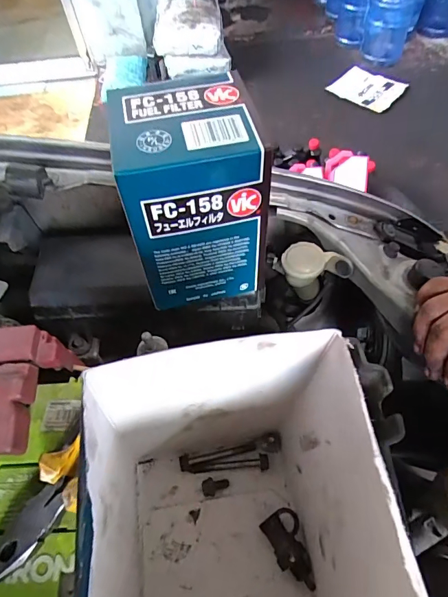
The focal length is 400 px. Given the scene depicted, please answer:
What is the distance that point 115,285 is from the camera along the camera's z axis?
1.262 feet

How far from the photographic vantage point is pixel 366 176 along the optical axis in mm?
1663

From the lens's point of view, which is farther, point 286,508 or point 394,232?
point 394,232

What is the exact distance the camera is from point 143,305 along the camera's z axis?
39.8 centimetres

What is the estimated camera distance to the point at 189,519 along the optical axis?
0.889ft

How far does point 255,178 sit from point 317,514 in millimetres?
209

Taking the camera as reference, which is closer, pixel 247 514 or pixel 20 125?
pixel 247 514

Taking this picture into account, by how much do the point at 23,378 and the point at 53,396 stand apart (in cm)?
3.1

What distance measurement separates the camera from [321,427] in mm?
209

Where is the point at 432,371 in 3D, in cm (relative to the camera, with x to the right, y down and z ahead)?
(18.6, 6.5, 35.9)

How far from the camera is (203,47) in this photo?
211.4 centimetres

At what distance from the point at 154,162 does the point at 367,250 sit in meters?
0.27

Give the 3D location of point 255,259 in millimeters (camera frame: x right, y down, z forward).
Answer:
(27, -33, 339)

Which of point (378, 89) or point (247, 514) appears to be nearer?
point (247, 514)

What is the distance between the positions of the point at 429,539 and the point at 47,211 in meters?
0.52

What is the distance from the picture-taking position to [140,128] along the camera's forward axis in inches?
10.44

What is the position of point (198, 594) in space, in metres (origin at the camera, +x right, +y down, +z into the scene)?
(-0.016, 0.183, 0.249)

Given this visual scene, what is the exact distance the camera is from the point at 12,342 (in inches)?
12.59

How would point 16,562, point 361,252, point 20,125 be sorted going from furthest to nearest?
point 20,125 > point 361,252 > point 16,562

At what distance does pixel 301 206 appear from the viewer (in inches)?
17.02

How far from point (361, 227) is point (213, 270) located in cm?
20.1

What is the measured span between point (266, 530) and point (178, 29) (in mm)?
2446

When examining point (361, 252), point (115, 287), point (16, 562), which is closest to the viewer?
point (16, 562)
